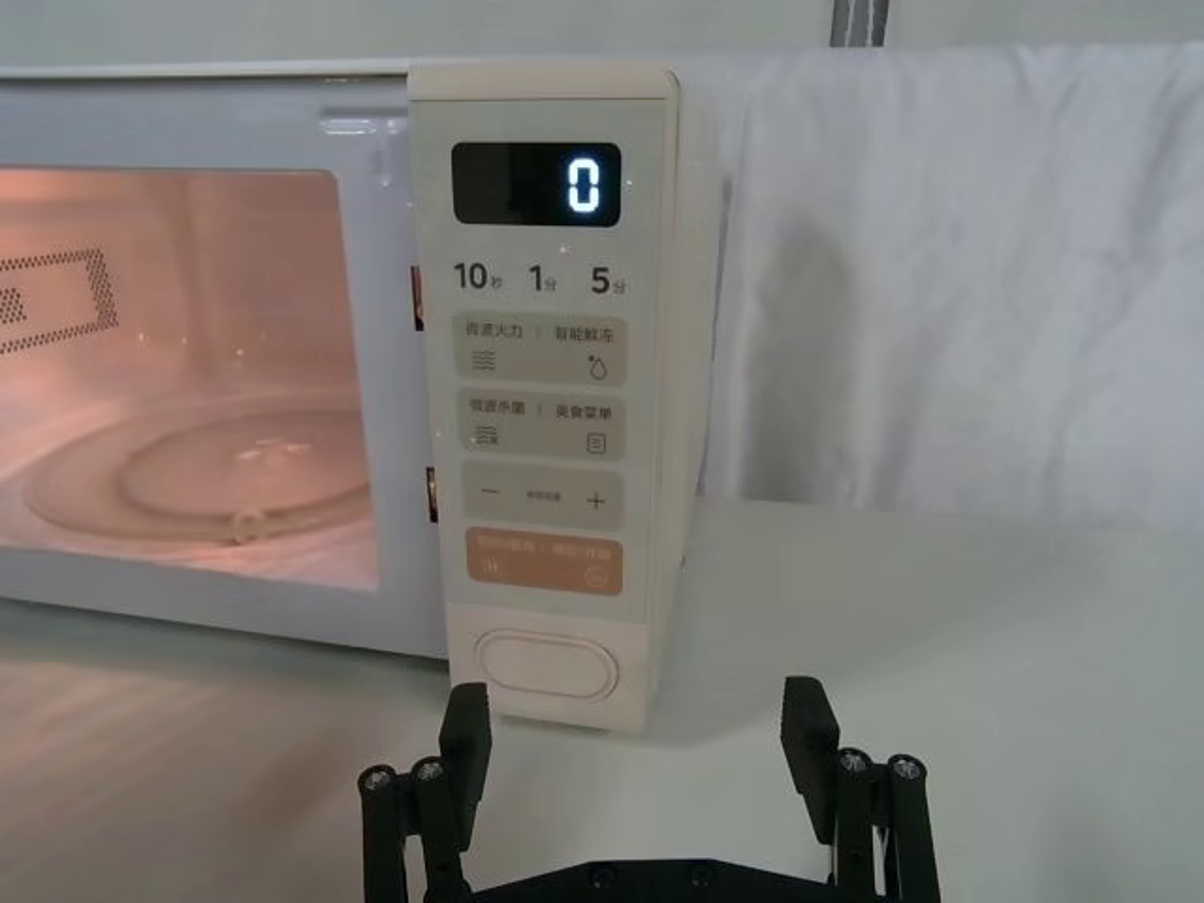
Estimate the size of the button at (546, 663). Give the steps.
Actual size ~ 5.7 cm
Edge pixels: (476, 655), (618, 673)
Size in the image = sqrt((618 - 476)**2 + (673 - 655)**2) = 143 px
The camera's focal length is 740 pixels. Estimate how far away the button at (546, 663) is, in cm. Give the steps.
Distance = focal length * actual size / size in the image = 740 * 5.7 / 143 = 29.5 cm
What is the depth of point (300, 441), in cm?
48.8
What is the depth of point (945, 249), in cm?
52.6
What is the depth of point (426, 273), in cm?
24.0
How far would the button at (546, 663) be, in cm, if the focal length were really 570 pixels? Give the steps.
Distance = focal length * actual size / size in the image = 570 * 5.7 / 143 = 22.7 cm
